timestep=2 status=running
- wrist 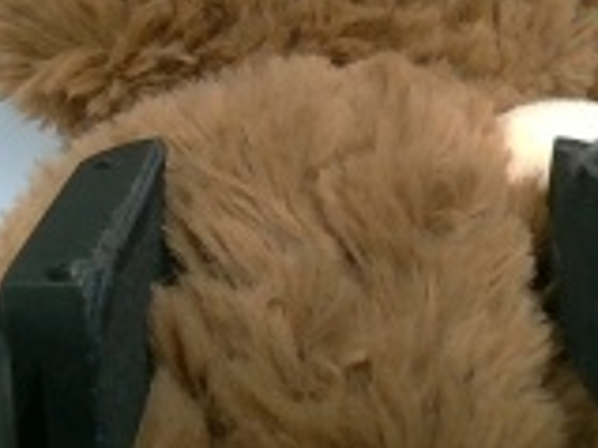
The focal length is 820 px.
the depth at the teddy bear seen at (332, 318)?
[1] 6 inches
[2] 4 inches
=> [2]
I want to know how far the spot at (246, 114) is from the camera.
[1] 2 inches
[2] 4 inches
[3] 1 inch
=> [2]
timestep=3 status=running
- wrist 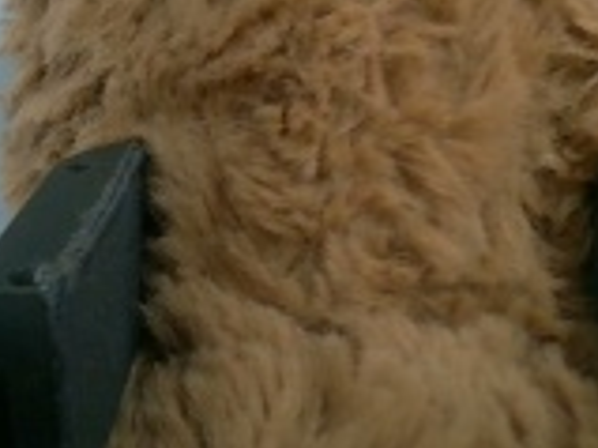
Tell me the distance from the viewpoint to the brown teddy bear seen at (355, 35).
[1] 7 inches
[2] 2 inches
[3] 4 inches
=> [3]
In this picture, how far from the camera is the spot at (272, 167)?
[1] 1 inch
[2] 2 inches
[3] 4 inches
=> [3]
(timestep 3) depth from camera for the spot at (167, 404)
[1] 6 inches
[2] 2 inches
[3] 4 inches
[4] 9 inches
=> [3]
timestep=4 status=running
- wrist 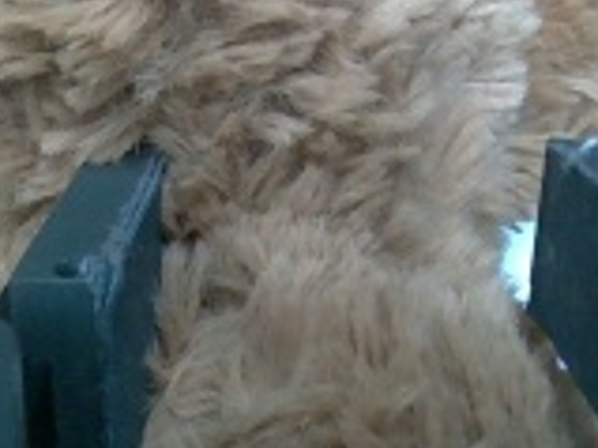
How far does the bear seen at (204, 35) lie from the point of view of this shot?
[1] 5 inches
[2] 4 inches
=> [2]
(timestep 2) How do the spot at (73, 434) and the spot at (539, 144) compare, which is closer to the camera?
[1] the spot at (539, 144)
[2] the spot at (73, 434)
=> [2]
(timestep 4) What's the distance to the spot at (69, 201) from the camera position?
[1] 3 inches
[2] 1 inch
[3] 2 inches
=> [1]
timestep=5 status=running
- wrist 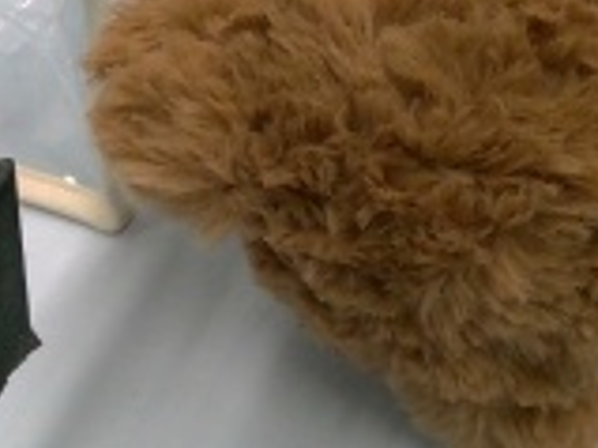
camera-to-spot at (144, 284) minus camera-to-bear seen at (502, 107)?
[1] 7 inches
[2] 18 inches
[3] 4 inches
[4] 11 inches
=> [3]
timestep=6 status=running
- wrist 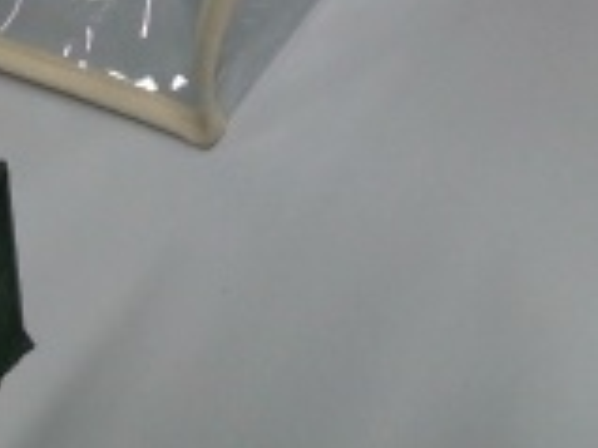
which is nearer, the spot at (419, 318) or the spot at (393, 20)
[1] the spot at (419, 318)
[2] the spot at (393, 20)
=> [1]
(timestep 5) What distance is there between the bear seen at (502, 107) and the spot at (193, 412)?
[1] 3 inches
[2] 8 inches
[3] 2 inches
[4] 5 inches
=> [4]
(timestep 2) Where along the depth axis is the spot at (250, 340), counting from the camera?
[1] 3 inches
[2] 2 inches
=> [1]
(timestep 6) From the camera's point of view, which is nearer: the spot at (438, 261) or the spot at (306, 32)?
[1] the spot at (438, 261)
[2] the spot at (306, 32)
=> [1]
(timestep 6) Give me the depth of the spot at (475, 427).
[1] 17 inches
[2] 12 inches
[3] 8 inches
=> [3]
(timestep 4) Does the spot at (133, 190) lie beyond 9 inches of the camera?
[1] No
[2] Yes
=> [1]
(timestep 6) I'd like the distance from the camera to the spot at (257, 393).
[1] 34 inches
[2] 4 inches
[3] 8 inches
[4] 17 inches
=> [3]
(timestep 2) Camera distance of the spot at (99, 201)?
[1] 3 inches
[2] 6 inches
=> [1]
